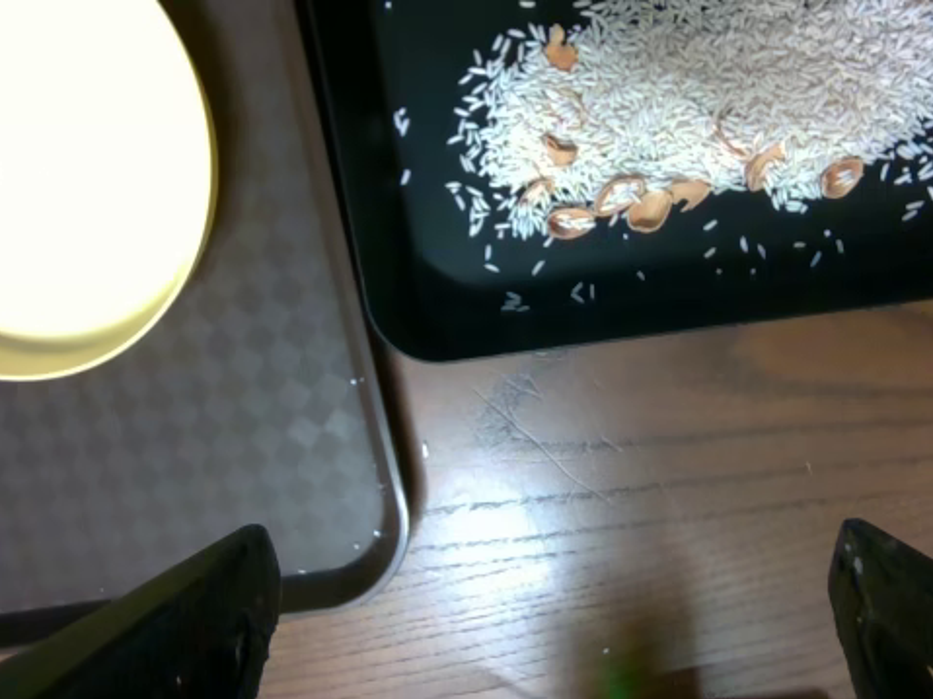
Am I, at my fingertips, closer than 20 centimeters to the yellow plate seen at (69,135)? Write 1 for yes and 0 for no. 0
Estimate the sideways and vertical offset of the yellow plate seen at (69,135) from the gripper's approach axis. left by 19.8 centimeters, up by 4.3 centimeters
